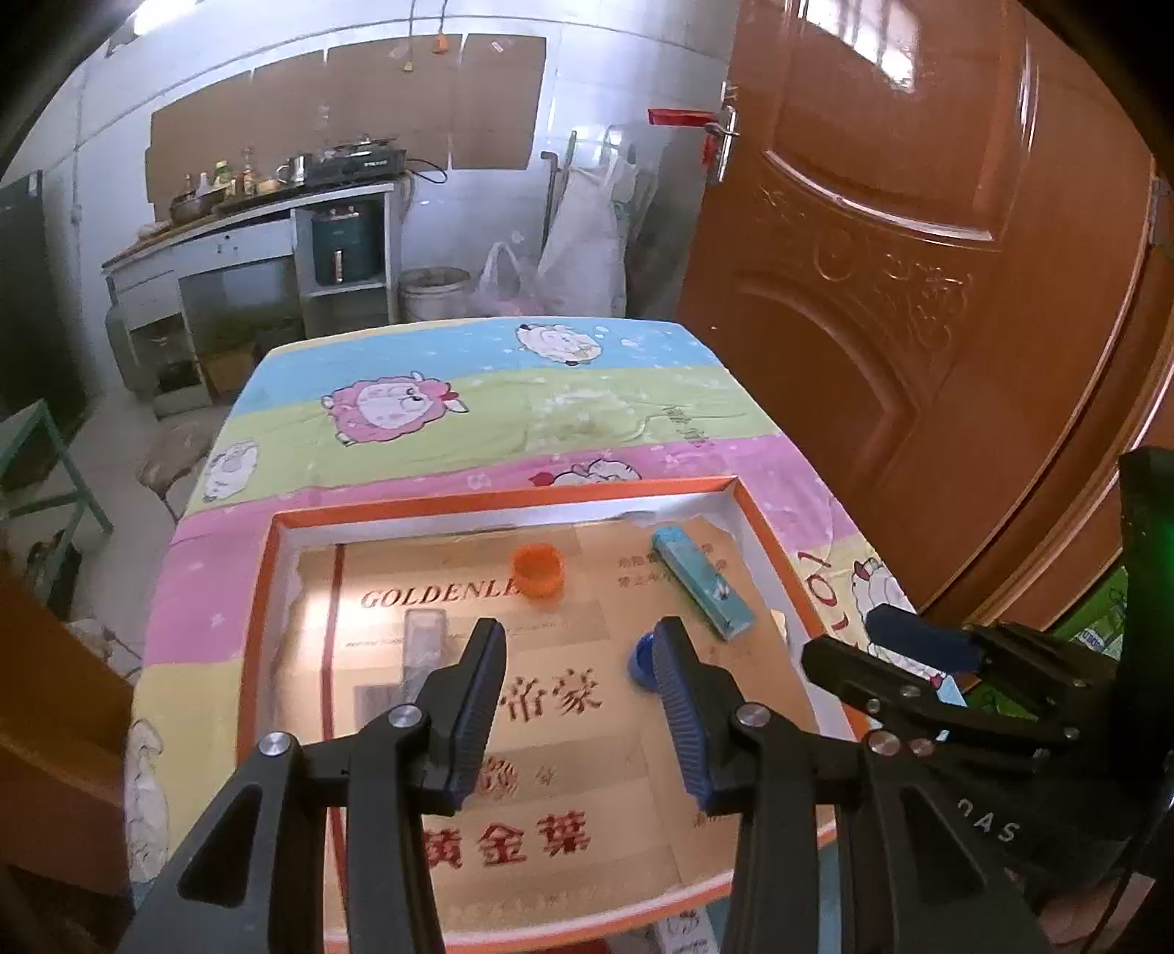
How wide is the small orange cap located at column 536, row 564, for grasping purposes in centimetres?
=> 2.9 cm.
How far are the bucket located at column 430, row 293 and the small orange cap located at column 536, row 564 from each other in centimetres?
=> 151.6 cm.
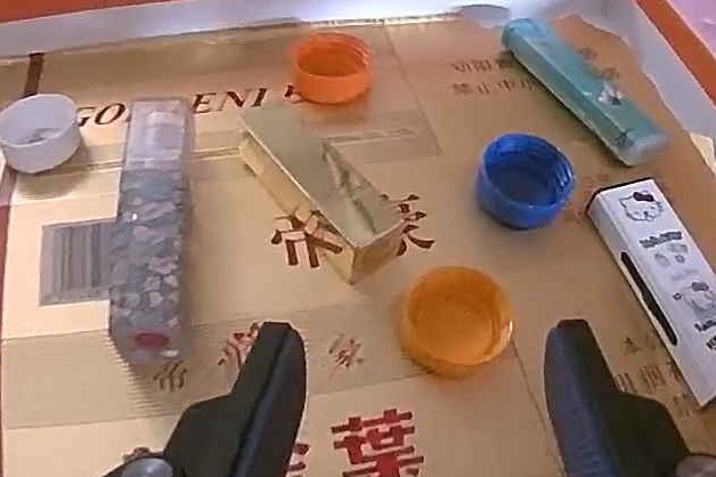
How wide is the cap located at column 458, row 310, for grasping purposes in centimetres?
=> 3.1 cm.
